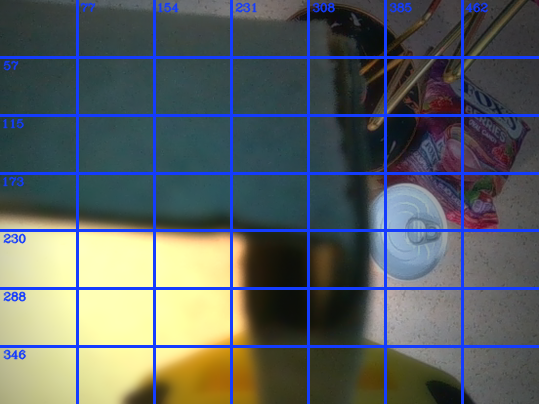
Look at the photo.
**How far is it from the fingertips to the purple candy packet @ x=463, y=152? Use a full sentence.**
The purple candy packet @ x=463, y=152 lies roughly 31.7 cm from the fingertips.

